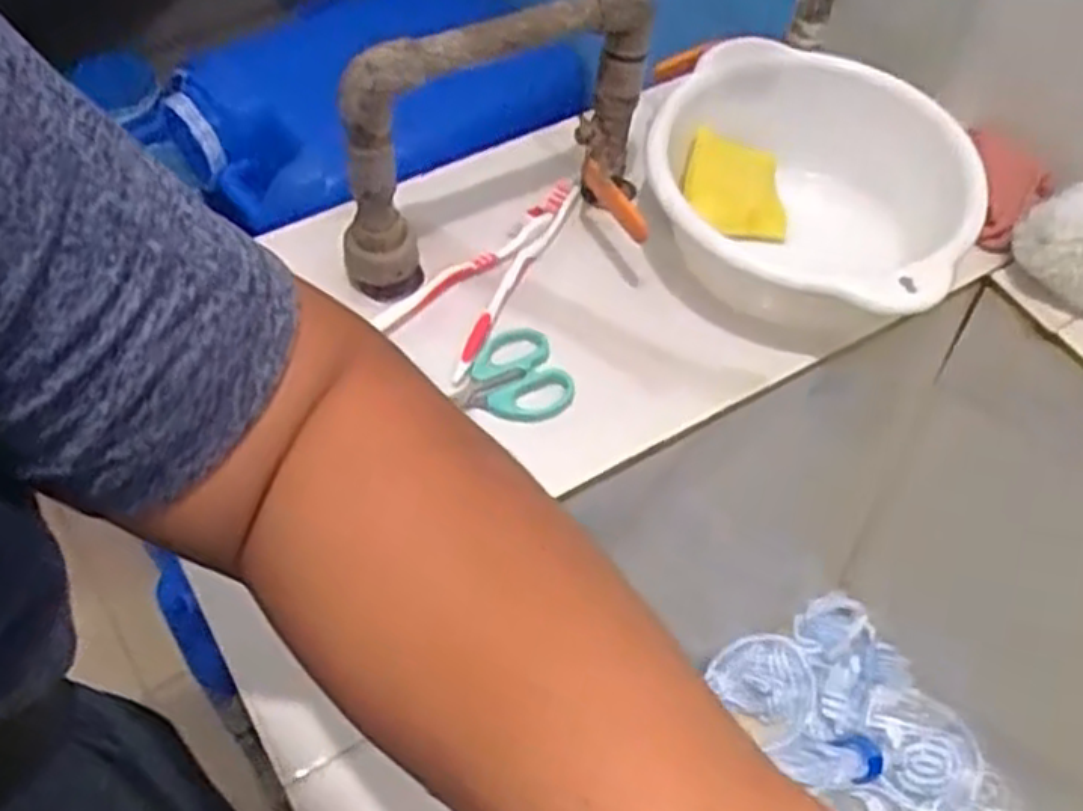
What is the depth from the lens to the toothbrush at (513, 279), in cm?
68.6
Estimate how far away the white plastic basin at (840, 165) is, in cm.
68.3
